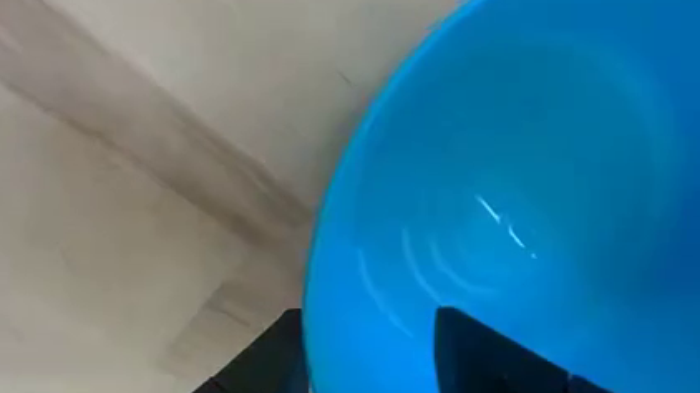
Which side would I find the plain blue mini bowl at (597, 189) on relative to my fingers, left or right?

Right

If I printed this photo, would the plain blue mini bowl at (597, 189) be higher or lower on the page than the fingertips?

Higher

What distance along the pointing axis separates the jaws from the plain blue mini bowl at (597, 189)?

4.3 centimeters

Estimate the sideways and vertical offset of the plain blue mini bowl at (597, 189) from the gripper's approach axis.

5.9 centimeters right and 2.1 centimeters up

